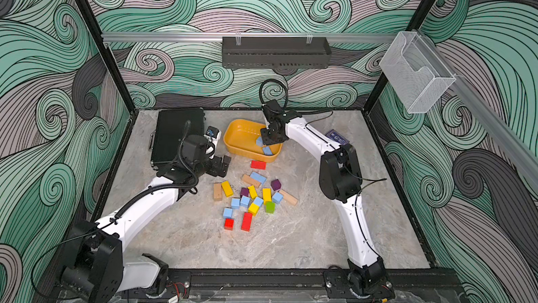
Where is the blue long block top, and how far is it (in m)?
(258, 177), 0.983 m
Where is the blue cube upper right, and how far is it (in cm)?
(277, 197), 91.6 cm
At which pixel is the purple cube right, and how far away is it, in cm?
(275, 184), 95.1 cm
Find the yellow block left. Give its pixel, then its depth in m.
(226, 185), 0.960 m
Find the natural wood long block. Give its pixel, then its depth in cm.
(289, 197), 92.7 cm
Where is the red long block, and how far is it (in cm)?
(246, 221), 87.4 cm
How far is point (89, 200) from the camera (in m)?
0.931
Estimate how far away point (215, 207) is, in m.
0.912
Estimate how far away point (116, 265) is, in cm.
42.4
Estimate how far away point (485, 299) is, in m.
0.681
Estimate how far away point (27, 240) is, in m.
0.663
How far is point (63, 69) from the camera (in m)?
0.796
